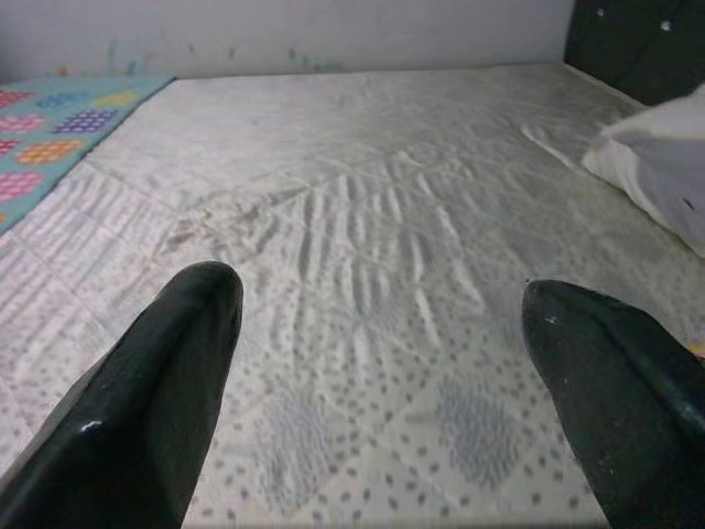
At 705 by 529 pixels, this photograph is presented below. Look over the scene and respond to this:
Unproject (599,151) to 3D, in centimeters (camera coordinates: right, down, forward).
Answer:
(39.7, -18.4, 73.5)

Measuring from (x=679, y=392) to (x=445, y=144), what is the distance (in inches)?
33.73

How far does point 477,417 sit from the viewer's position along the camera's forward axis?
1.256ft

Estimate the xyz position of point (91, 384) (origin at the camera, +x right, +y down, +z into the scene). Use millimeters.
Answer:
(-37, 17, 62)

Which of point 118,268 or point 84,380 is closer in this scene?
point 84,380

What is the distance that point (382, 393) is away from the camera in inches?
15.88

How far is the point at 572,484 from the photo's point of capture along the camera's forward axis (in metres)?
0.34

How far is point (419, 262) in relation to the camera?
562 millimetres

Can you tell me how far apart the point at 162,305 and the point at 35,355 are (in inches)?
19.22

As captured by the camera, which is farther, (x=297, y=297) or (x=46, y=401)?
(x=297, y=297)

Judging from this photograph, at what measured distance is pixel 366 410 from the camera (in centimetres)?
39.0

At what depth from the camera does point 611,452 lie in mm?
73

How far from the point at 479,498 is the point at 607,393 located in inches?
11.90

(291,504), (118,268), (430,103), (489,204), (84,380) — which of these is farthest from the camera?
(430,103)

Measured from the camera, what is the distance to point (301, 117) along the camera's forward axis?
3.357 ft

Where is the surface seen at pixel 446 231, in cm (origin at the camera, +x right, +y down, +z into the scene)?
(12.3, -4.3, 61.9)

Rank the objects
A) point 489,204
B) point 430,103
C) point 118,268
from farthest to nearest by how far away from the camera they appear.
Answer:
1. point 430,103
2. point 489,204
3. point 118,268

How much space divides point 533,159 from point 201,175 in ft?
1.96

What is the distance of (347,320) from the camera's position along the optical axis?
18.92 inches

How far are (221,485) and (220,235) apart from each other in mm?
367

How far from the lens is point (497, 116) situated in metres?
1.00

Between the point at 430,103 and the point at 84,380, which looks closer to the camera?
the point at 84,380

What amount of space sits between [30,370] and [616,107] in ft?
3.86
